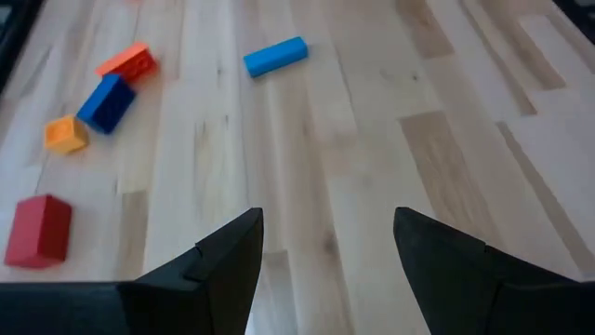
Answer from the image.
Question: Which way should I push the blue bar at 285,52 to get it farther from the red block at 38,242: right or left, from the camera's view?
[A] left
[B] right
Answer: [B] right

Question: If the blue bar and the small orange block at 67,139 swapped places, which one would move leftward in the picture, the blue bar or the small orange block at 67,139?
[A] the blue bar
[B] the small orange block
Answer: [A] the blue bar

